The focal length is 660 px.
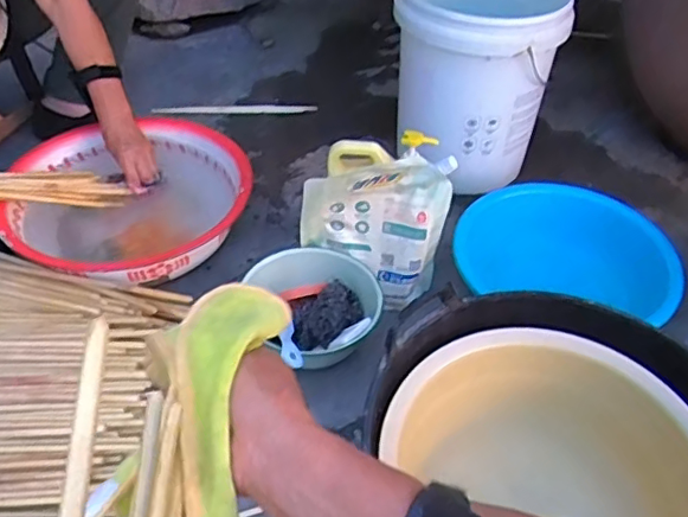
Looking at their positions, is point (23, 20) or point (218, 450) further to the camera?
point (23, 20)

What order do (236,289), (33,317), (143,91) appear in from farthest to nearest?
(143,91) > (33,317) > (236,289)

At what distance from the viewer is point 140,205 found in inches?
43.62

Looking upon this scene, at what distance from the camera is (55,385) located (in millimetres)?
824

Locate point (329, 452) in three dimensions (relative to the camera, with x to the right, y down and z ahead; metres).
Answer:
(-0.007, 0.100, 0.344)

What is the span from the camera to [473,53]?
101.1 centimetres

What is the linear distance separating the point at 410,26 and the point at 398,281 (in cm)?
41.9

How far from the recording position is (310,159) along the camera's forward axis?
4.199 ft

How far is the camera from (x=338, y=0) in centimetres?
163.9

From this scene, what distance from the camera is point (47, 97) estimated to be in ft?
3.992

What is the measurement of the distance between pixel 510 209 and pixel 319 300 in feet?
1.282

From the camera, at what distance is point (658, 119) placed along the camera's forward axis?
4.149 ft

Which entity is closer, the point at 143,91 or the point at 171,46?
the point at 143,91

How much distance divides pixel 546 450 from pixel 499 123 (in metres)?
0.545

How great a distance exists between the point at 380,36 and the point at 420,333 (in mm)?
1043

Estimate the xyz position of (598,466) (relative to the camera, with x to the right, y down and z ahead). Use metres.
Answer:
(0.298, 0.243, 0.765)

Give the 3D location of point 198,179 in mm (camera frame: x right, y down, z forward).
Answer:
(-250, -135, 1141)

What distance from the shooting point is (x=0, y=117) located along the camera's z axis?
127.0 centimetres

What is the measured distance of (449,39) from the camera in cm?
103.0

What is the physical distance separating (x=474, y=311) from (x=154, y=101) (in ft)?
2.949

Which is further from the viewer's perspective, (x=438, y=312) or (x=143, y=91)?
(x=143, y=91)

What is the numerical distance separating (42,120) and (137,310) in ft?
1.846

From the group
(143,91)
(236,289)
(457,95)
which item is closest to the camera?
(236,289)
